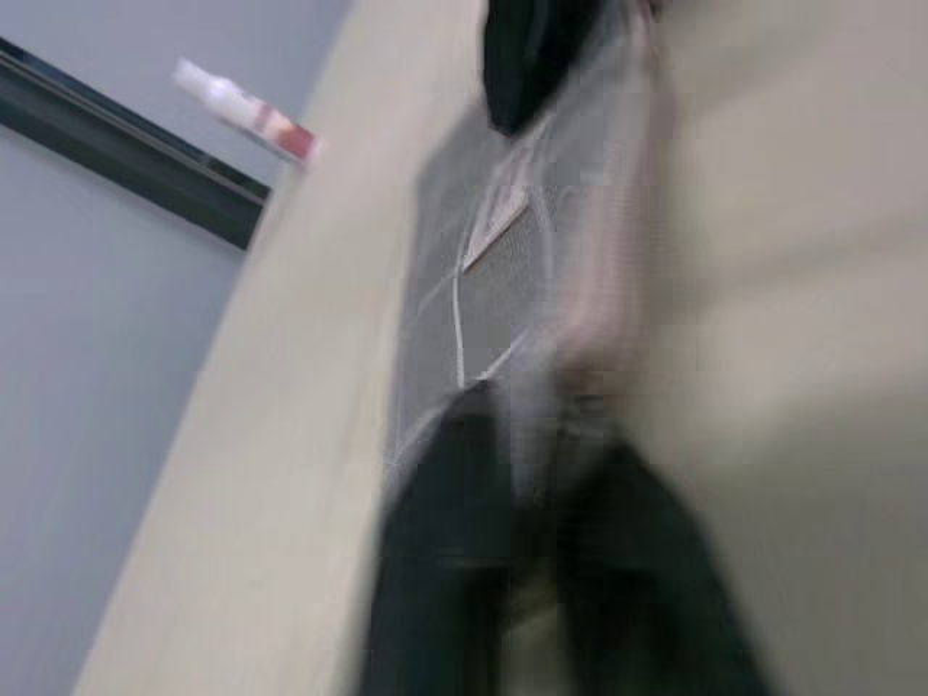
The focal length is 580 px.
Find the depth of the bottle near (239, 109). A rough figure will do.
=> ~55 cm.
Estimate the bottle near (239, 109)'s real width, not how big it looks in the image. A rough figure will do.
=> ~4 cm.
